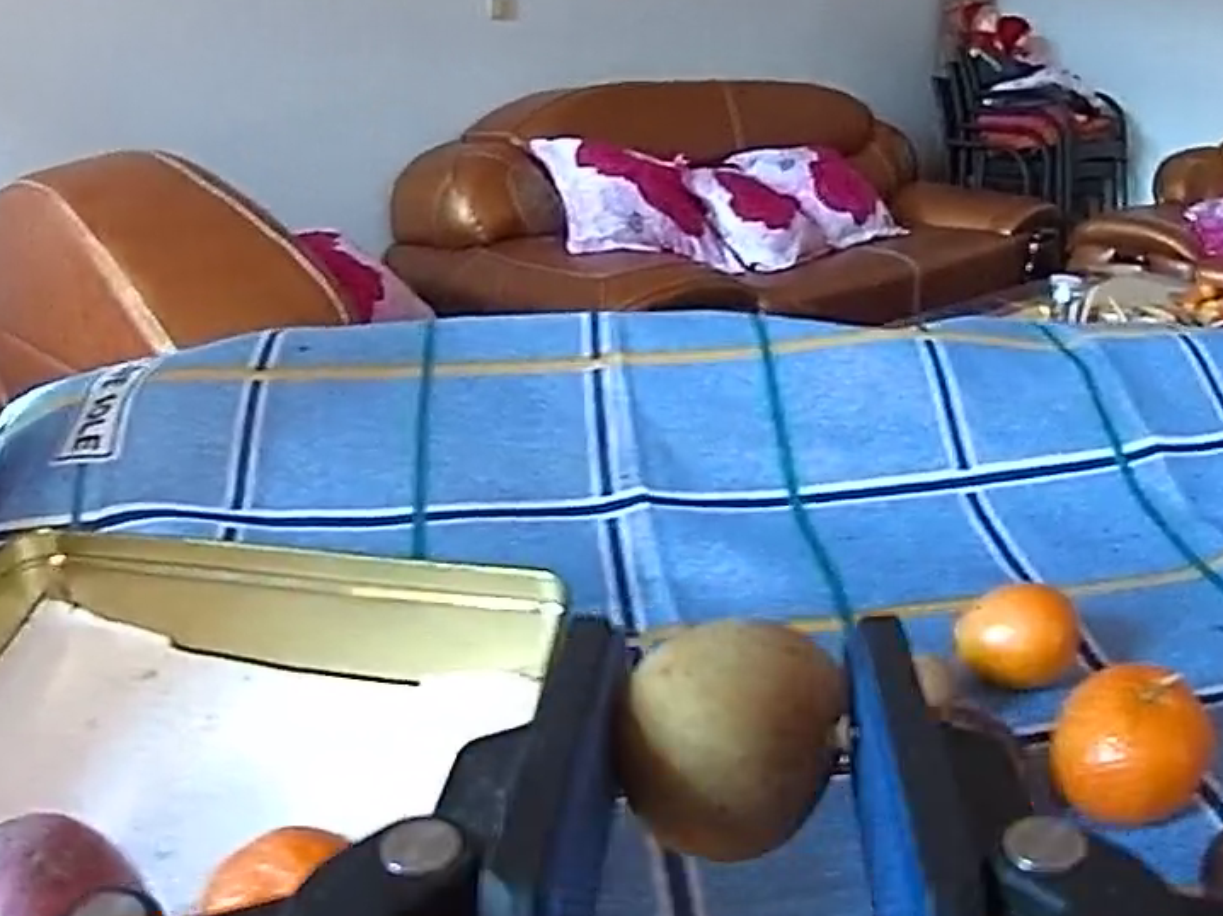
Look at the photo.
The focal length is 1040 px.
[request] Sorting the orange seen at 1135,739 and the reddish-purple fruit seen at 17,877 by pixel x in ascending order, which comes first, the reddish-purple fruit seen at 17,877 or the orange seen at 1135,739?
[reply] the reddish-purple fruit
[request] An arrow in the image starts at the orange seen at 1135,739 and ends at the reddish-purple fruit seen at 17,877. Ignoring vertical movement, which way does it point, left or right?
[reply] left
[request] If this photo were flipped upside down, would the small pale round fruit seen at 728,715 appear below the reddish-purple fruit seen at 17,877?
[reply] yes
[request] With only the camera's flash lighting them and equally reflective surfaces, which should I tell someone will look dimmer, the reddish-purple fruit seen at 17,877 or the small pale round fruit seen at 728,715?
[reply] the reddish-purple fruit
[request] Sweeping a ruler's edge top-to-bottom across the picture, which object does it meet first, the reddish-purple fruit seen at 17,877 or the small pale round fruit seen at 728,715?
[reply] the small pale round fruit
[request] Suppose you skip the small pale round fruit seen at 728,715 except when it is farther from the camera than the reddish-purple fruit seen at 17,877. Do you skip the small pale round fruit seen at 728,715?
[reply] yes
